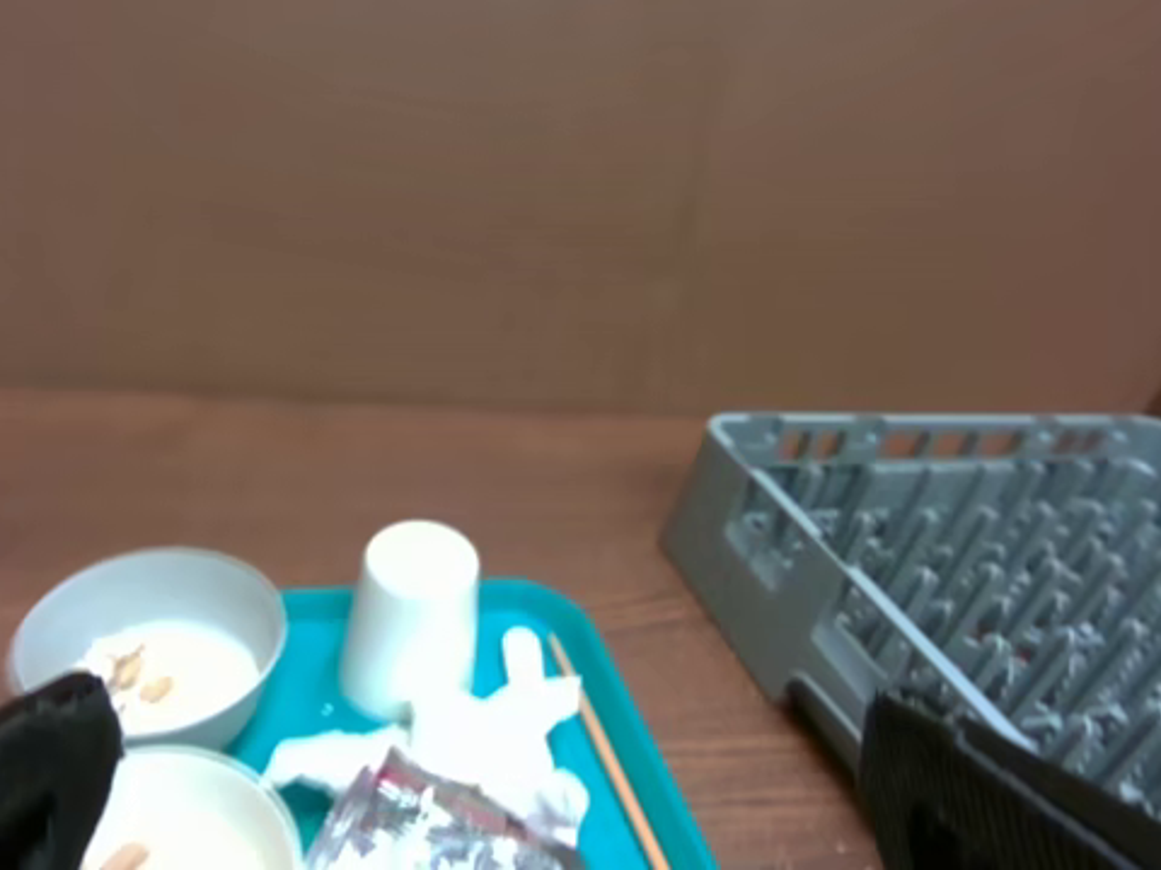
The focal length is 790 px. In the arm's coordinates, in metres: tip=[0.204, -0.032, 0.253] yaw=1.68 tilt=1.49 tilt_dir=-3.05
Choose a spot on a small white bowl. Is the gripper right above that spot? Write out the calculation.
Small white bowl: at (189, 805)
Spot straight below the gripper: below the picture
Error right in the picture ≈ -0.080 m
Error up in the picture ≈ 0.135 m
Picture right, in the arm's axes = (cos(yaw), sin(yaw)) = (cos(1.68), sin(1.68)) = (-0.109, 0.994)
Picture up, in the arm's axes = (-sin(yaw), cos(yaw)) = (-0.994, -0.109)
Move = error right × picture right + error up × picture up = -0.080 × (-0.109, 0.994) + 0.135 × (-0.994, -0.109) = (-0.125, -0.094) m
New position = tip + move = (0.204, -0.032) + (-0.125, -0.094) = (0.079, -0.126) m
Length of the move = √((-0.125)² + (-0.094)²) = 0.156 m
Lined up (within 0.02 m)? 0.156 ≥ 0.02, so no
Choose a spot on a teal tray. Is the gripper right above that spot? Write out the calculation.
Teal tray: at (303, 709)
Spot straight below the gripper: below the picture
Error right in the picture ≈ -0.046 m
Error up in the picture ≈ 0.209 m
Picture right, in the arm's axes = (cos(yaw), sin(yaw)) = (cos(1.68), sin(1.68)) = (-0.109, 0.994)
Picture up, in the arm's axes = (-sin(yaw), cos(yaw)) = (-0.994, -0.109)
Move = error right × picture right + error up × picture up = -0.046 × (-0.109, 0.994) + 0.209 × (-0.994, -0.109) = (-0.203, -0.069) m
New position = tip + move = (0.204, -0.032) + (-0.203, -0.069) = (0.001, -0.101) m
Length of the move = √((-0.203)² + (-0.069)²) = 0.214 m
Lined up (within 0.02 m)? 0.214 ≥ 0.02, so no
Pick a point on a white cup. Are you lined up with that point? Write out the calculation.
White cup: at (409, 641)
Spot straight below the gripper: below the picture
Error right in the picture ≈ 0.001 m
Error up in the picture ≈ 0.216 m
Picture right, in the arm's axes = (cos(yaw), sin(yaw)) = (cos(1.68), sin(1.68)) = (-0.109, 0.994)
Picture up, in the arm's axes = (-sin(yaw), cos(yaw)) = (-0.994, -0.109)
Move = error right × picture right + error up × picture up = 0.001 × (-0.109, 0.994) + 0.216 × (-0.994, -0.109) = (-0.215, -0.023) m
New position = tip + move = (0.204, -0.032) + (-0.215, -0.023) = (-0.011, -0.055) m
Length of the move = √((-0.215)² + (-0.023)²) = 0.216 m
Lined up (within 0.02 m)? 0.216 ≥ 0.02, so no
